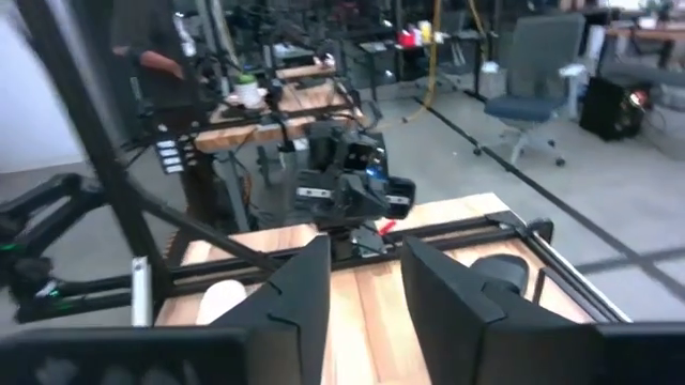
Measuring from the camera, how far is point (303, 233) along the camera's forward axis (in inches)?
31.60

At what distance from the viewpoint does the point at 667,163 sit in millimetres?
2590

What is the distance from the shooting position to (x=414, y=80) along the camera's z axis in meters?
4.67

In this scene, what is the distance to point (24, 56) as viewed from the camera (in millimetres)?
3036

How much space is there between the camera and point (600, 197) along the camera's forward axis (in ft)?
7.57

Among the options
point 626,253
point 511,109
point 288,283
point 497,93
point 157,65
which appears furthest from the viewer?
point 497,93

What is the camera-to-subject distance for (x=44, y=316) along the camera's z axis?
665 mm

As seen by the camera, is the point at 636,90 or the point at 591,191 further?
the point at 636,90

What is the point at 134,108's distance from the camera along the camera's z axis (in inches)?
66.38

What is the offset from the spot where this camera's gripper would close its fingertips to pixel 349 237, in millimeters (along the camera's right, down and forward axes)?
(7, 78, 575)

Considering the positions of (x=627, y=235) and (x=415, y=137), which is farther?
(x=415, y=137)

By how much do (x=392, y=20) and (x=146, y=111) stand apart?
3373 mm

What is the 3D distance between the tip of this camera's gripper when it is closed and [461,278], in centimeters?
3.7

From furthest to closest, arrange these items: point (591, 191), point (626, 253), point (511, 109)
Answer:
point (511, 109), point (591, 191), point (626, 253)

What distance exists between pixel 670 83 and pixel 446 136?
174.9 centimetres

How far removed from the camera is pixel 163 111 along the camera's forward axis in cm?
169.8

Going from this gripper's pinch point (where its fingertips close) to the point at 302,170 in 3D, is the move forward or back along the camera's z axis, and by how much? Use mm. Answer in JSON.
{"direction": "forward", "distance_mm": 354}

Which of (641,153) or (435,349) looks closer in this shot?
(435,349)

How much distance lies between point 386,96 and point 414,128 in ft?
3.76

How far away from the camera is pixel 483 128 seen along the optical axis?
3583 millimetres

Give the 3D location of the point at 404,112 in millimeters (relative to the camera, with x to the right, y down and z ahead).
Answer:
(784, -938, 4298)

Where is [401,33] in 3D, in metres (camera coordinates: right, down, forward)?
(0.719, -1.816, 4.060)

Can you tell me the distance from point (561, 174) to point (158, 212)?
9.308ft

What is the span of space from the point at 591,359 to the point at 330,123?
514mm

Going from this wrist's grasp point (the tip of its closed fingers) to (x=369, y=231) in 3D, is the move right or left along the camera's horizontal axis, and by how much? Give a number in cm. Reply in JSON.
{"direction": "right", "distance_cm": 5.0}

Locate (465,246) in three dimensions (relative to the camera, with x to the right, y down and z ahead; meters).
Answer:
(0.255, 0.118, 0.710)

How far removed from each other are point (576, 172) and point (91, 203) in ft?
9.83
